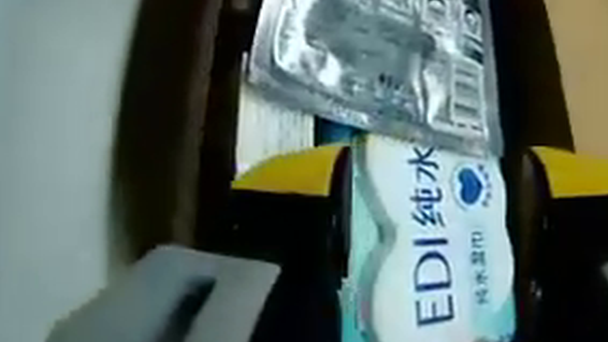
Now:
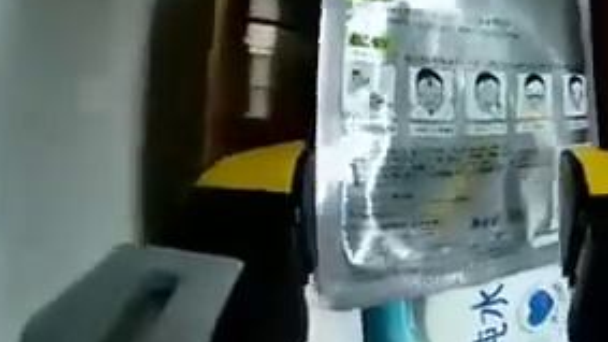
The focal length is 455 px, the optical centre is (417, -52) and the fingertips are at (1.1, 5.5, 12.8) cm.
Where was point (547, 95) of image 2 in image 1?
[447, 13]
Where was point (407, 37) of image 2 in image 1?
out of view
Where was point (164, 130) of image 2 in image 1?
[150, 37]
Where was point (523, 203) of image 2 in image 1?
[426, 86]
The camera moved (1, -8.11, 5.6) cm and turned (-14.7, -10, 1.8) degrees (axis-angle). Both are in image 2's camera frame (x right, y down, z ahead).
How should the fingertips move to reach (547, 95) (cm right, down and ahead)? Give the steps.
Match in image 1: (447, 13)
Lens distortion: large, but it has little effect on this depth
Corrected for the turn = (447, 13) rotated by (14.7, 10, -1.8) degrees = (529, -107)
Parallax in y = -107 − 95 = -202 px
Pixels from centre = -107 − (-52) = -55 px
Depth = (focal length × move down − pixels from centre × move ahead) ÷ parallax = (455 × (-8.11) − (-55) × 5.6) ÷ (-202) = (-3690.05 − (-308)) ÷ (-202) = -3382.05 ÷ (-202) = 16.7 cm
Right of the camera ≈ 5.1 cm
Down from the camera ≈ 5.8 cm
Offset = (right, down, depth) − fingertips = (5.1, 5.8, 16.7) − (1.1, 5.5, 12.8) = (4.0, 0.3, 3.9) cm
Would the fingertips close on that exact spot? no
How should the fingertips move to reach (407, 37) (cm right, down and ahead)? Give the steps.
Match in image 1: out of view, so can't triangulate
Depth by eye ≈ 14.4 cm
Right of the camera = (x − centre x) × depth ÷ focal length = (407 − 417) × 14.4 ÷ 455 = -0.3 cm
Down from the camera = (y − centre y) × depth ÷ focal length = (37 − (-52)) × 14.4 ÷ 455 = 2.8 cm
Offset = (right, down, depth) − fingertips = (-0.3, 2.8, 14.4) − (1.1, 5.5, 12.8) = (-1.4, -2.7, 1.6) cm
Would the fingertips close on that exact spot? no
